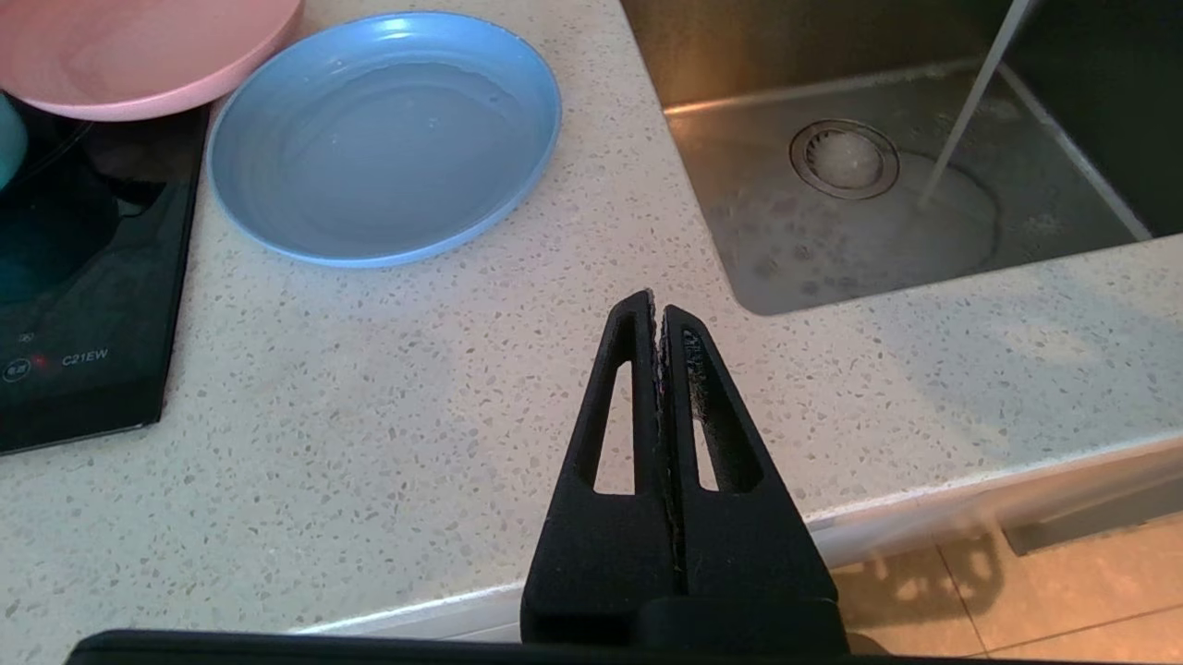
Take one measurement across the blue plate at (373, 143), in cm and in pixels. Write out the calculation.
Real size ≈ 20.5 cm
Endpoints: (212, 185), (558, 96)
Size in pixels = sqrt((558 - 212)^2 + (185 - 96)^2) = 357 px
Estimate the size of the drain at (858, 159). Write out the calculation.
Real size ≈ 10.8 cm
Endpoints: (790, 159), (897, 159)
Size in pixels = 897 - 790 = 107 px
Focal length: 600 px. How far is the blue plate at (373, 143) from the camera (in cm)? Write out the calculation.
Depth = focal length * real size / size in pixels = 600 * 20.5 / 357 = 34.5 cm
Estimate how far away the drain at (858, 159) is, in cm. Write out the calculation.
Depth = focal length * real size / size in pixels = 600 * 10.8 / 107 = 60.6 cm
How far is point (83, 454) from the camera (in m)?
0.29
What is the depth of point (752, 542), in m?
0.08
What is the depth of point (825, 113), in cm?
64.5
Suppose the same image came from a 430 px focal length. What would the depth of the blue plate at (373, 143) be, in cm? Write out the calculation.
Depth = focal length * real size / size in pixels = 430 * 20.5 / 357 = 24.7 cm
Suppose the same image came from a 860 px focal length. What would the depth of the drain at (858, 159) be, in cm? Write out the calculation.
Depth = focal length * real size / size in pixels = 860 * 10.8 / 107 = 86.8 cm
